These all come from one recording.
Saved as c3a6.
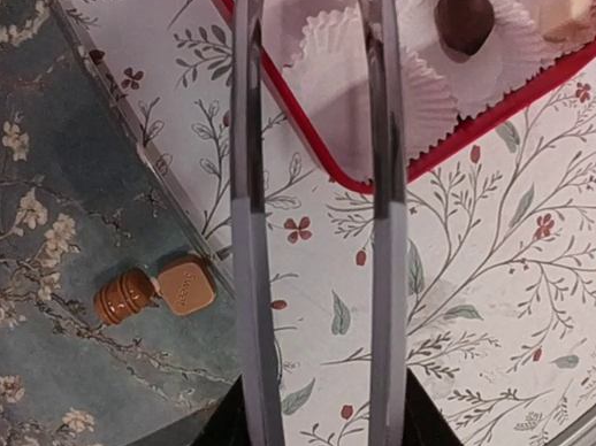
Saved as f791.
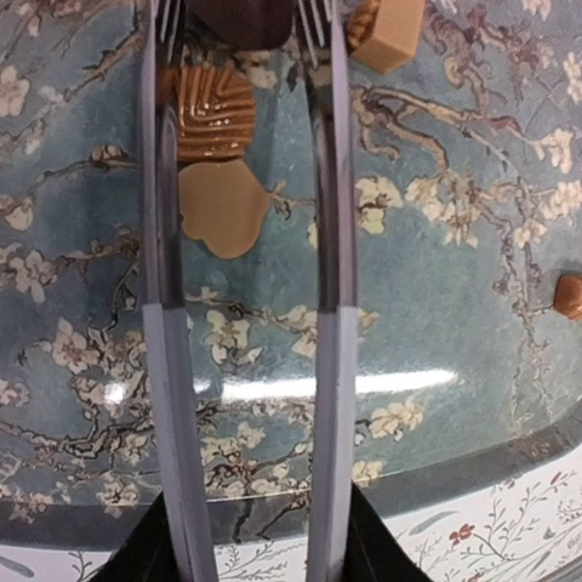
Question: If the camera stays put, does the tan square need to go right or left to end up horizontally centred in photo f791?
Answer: left

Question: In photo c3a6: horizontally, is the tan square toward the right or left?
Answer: left

